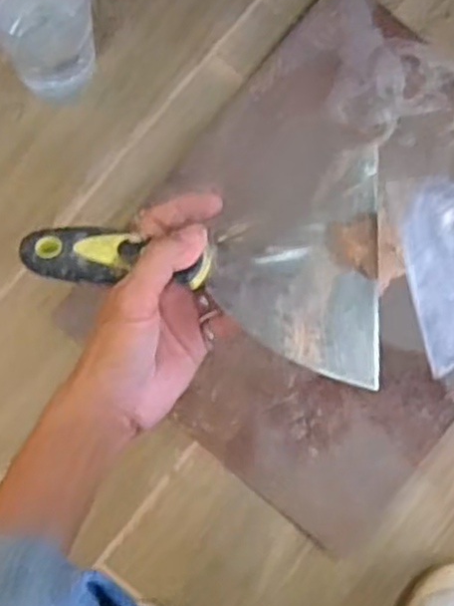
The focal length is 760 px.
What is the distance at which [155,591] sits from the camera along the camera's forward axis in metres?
0.58

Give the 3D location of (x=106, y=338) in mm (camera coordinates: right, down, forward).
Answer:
(-67, 20, 422)

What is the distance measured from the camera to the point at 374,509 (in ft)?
1.95

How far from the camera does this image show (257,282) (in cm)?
44.9

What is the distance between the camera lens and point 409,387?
2.010 ft

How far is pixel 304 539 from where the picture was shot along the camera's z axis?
1.931ft

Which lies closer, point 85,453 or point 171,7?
point 85,453

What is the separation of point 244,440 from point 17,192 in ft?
0.93

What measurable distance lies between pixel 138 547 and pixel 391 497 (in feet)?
0.68

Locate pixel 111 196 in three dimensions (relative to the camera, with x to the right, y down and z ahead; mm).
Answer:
(-97, -87, 651)

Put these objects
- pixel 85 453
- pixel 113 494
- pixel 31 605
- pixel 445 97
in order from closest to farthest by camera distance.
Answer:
pixel 31 605, pixel 85 453, pixel 113 494, pixel 445 97

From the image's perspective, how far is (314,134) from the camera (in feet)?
2.17

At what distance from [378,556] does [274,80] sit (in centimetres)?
40.9

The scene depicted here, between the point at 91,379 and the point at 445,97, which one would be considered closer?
the point at 91,379

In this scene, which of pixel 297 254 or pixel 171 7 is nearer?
pixel 297 254

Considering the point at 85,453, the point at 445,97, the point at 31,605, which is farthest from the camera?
the point at 445,97

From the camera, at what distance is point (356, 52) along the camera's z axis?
68.6 cm

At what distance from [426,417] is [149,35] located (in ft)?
1.33

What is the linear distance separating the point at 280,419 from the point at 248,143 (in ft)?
0.77

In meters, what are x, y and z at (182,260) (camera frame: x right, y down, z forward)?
(-0.025, -0.023, 0.432)

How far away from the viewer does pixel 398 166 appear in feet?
2.23

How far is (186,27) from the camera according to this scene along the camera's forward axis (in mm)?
697

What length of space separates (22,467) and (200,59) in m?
0.42
